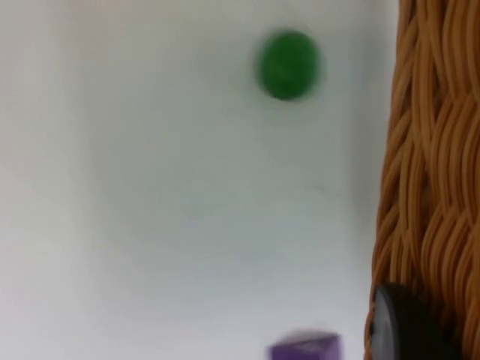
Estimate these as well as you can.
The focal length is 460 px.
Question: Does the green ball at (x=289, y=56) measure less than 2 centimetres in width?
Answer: No

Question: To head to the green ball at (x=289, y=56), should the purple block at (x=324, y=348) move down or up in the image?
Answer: Up

